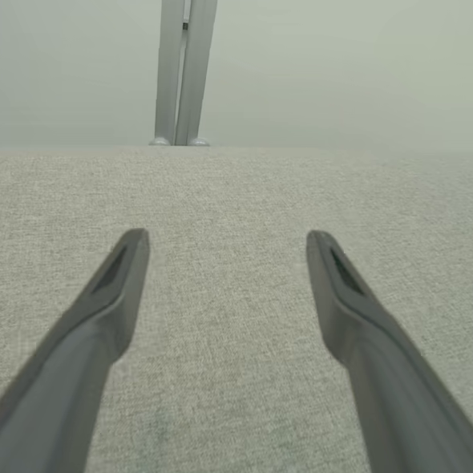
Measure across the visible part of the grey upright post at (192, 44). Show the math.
True size ≈ 7.7 cm
Edge pixels: (159, 42), (210, 46)
Size in the image = √((210 - 159)² + (46 - 42)²) = 51 px
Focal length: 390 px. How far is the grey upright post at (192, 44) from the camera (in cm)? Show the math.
Distance from the camera = focal length × true size / size in the image = 390 × 7.7 / 51 = 58.9 cm
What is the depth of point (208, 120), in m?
0.67
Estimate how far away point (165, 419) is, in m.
0.14
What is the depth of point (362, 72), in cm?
68.7
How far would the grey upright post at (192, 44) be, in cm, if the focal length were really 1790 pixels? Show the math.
Distance from the camera = focal length × true size / size in the image = 1790 × 7.7 / 51 = 270.3 cm
